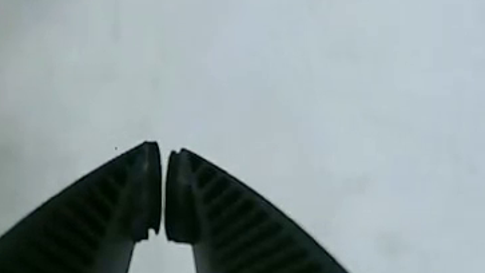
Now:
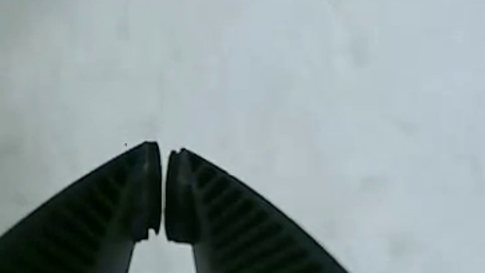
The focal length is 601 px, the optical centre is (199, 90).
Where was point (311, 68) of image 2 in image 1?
[297, 67]
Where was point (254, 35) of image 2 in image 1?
[240, 36]
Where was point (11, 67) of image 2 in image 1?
[0, 74]
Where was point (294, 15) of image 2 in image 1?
[279, 15]
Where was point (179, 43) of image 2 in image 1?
[166, 46]
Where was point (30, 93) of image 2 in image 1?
[20, 99]
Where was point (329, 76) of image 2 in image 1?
[315, 75]
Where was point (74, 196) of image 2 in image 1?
on the gripper
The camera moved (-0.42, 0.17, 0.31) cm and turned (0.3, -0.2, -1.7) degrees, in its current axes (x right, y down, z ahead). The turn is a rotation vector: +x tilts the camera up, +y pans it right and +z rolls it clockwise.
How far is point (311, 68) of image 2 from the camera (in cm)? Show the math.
Same point in image 1: (297, 67)
Lens distortion: small
Corrected for the turn = (297, 67) rotated by (-0.3, 0.2, 1.7) degrees = (300, 73)
Shift in x = 300 - 311 = -11 px
Pixels from centre = 300 - 199 = 101 px
Depth = (focal length × move right - pixels from centre × move ahead) / shift = (601 × (-0.42) - 101 × 0.31) / (-11) = (-252.42 - 31.31) / (-11) = -283.73 / (-11) = 25.8 cm
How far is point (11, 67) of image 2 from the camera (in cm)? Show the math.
Same point in image 1: (0, 74)
Lens distortion: small
Corrected for the turn = (0, 74) rotated by (-0.3, 0.2, 1.7) degrees = (3, 71)
Shift in x = 3 - 11 = -8 px, too small to triangulate
Depth by eye ≈ 25.7 cm
